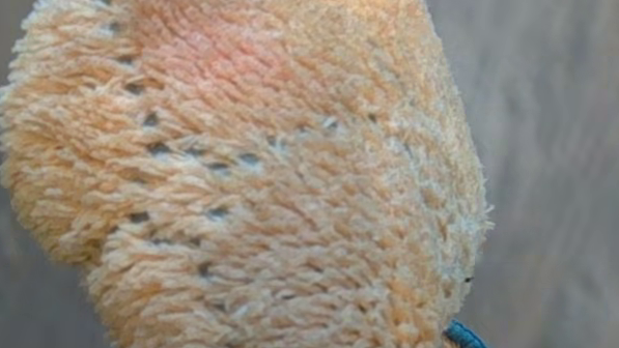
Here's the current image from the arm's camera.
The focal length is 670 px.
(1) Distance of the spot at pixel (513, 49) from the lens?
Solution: Depth: 21.9 cm.
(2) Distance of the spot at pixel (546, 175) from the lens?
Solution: Depth: 23.3 cm.
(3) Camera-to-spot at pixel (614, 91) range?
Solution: It's about 23.0 cm away.
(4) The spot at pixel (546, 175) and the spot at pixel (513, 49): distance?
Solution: About 4.4 cm, straight-line.
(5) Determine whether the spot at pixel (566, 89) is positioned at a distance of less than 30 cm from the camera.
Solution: Yes
